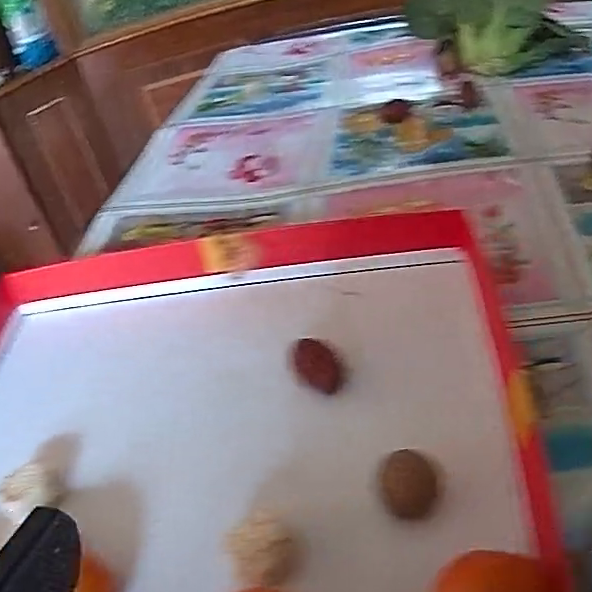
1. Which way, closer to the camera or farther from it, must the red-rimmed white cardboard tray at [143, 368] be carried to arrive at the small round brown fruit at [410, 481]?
closer
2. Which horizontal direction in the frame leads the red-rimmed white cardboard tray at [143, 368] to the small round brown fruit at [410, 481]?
right
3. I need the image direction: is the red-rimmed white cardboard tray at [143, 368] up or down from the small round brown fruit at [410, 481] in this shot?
up
